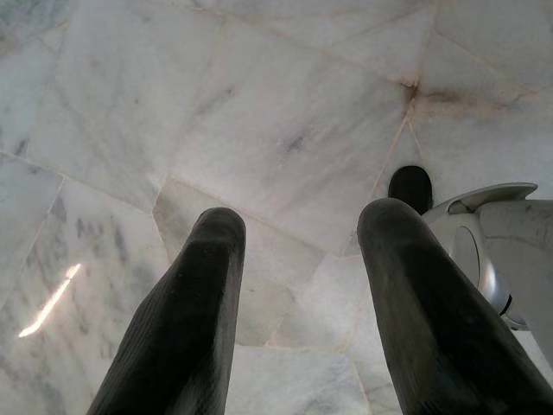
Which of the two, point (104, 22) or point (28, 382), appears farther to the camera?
point (28, 382)

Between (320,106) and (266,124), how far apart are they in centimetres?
10.4

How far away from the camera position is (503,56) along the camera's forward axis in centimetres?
57.7

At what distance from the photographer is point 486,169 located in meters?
0.60

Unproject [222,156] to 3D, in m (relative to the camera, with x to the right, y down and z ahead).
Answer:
(-0.109, -0.098, 0.681)

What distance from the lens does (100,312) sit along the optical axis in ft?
2.51

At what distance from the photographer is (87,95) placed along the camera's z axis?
0.72 meters

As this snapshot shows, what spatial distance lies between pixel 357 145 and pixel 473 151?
19.5 cm

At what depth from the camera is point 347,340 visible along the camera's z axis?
664 millimetres

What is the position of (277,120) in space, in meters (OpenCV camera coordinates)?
(-0.003, -0.161, 0.654)

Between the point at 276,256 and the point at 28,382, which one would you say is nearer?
the point at 276,256

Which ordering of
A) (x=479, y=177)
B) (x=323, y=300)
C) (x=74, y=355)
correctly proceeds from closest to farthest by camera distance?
(x=479, y=177)
(x=323, y=300)
(x=74, y=355)

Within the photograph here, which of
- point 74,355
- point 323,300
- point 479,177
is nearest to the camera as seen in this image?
point 479,177

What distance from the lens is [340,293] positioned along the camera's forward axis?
2.161ft

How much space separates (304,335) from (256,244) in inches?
7.81

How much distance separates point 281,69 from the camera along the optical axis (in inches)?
25.32

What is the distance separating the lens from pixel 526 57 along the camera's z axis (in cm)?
57.2

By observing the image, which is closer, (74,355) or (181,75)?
(181,75)

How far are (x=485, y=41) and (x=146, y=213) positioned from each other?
0.69 meters

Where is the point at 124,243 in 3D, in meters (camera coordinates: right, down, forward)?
(-0.324, 0.075, 0.738)

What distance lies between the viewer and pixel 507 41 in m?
0.57

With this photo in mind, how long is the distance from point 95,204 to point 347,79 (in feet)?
1.86

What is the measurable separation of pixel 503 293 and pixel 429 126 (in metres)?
0.43
